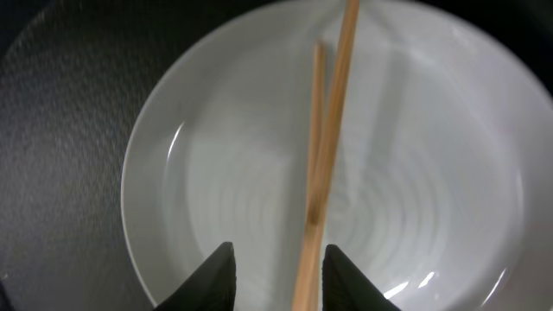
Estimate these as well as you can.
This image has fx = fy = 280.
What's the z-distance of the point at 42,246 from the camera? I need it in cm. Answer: 17.4 cm.
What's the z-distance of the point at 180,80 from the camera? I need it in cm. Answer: 11.7 cm.
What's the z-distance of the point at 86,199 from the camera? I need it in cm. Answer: 16.1 cm.
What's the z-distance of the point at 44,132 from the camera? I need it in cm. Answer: 15.5 cm.
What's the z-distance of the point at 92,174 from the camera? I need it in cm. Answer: 15.6 cm.
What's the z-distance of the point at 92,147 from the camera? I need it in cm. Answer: 15.2 cm.
